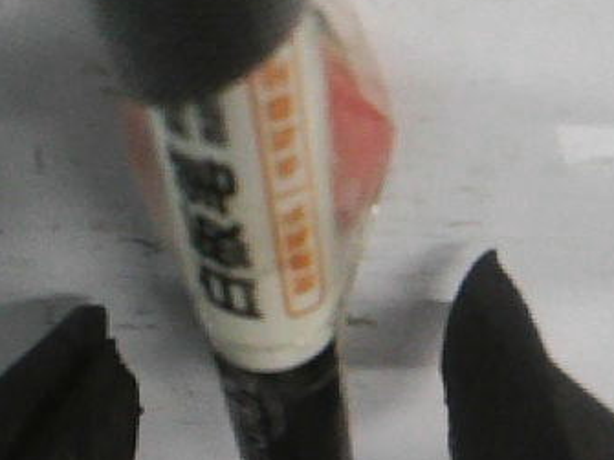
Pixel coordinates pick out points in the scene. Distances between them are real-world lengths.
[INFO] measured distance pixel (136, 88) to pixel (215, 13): 1.2cm
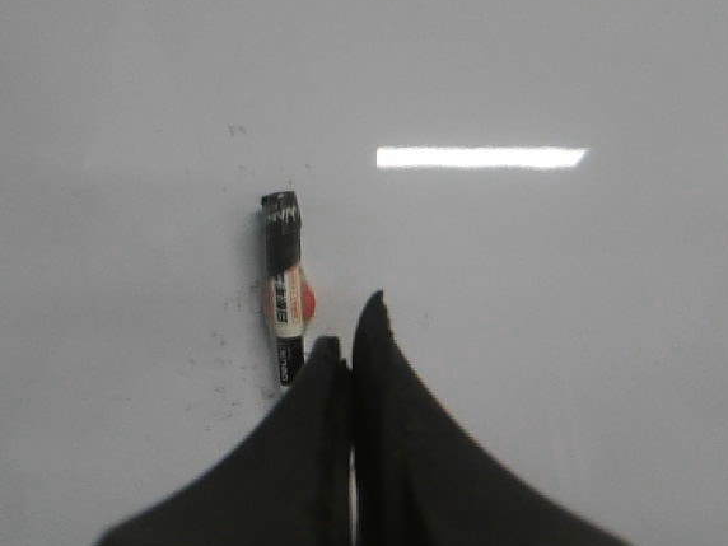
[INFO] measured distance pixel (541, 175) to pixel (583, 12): 9.3cm
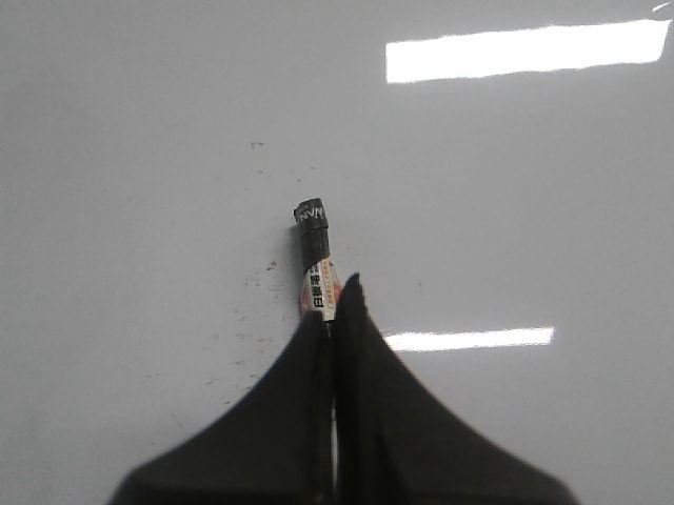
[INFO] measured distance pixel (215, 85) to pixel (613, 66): 29.9cm
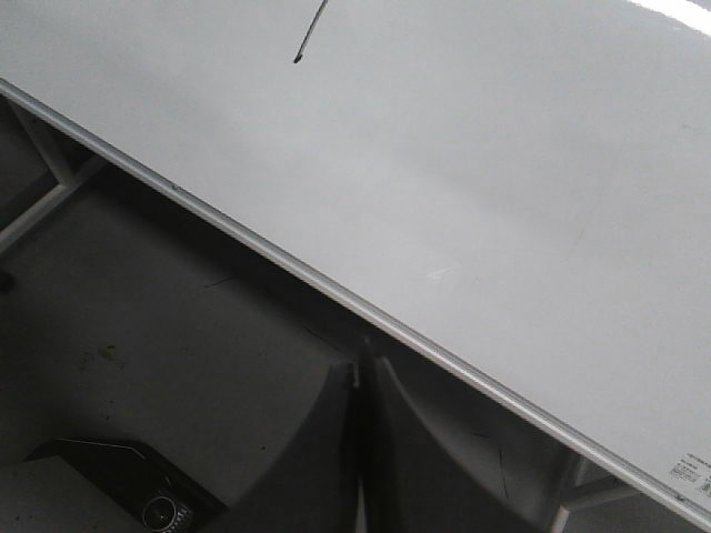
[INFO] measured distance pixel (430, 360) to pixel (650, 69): 28.1cm
